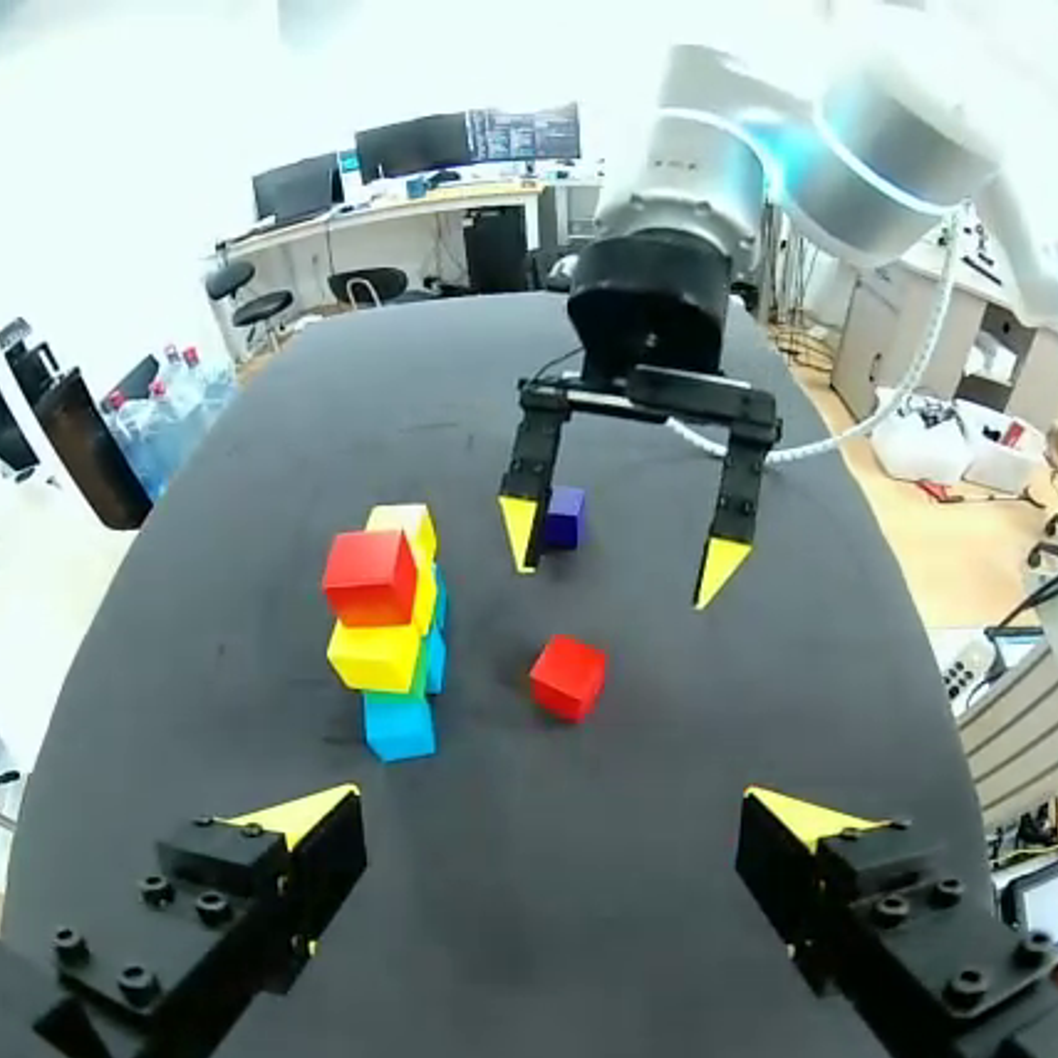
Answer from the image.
The true width of the small red cube @ 566,675 is 4 centimeters.
Between the purple cube @ 566,509 and the yellow cube @ 372,657, the one that comes first in depth is the yellow cube.
In the real scene, the purple cube @ 566,509 and the yellow cube @ 372,657 are separated by 18 centimeters, point to point.
The estimated depth of the small red cube @ 566,675 from the camera is 26 centimeters.
